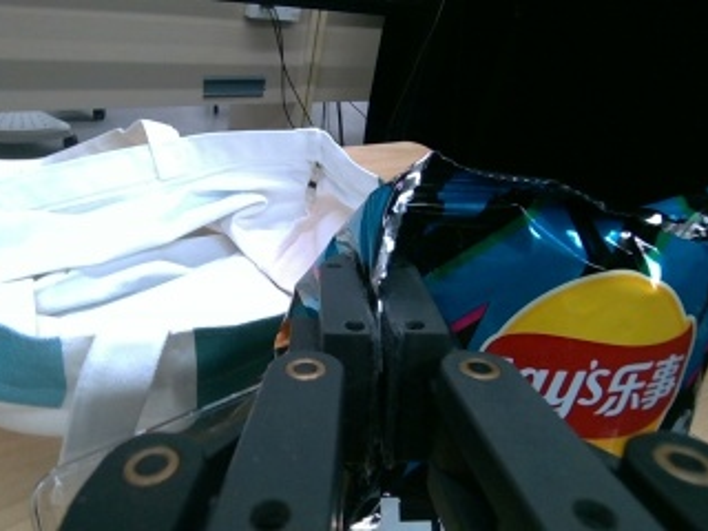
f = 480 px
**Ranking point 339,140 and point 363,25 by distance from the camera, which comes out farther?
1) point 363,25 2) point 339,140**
2)

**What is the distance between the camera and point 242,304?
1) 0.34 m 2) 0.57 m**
1)

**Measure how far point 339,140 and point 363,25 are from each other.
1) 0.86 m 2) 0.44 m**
2)

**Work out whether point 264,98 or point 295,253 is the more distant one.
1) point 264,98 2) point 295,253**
1)

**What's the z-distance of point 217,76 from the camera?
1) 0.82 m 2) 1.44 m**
2)

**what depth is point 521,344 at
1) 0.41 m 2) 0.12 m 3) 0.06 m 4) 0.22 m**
2)

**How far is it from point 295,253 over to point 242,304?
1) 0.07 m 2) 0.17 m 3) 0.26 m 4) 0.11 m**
1)

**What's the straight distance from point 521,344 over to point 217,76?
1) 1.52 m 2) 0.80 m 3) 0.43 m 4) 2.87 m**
1)

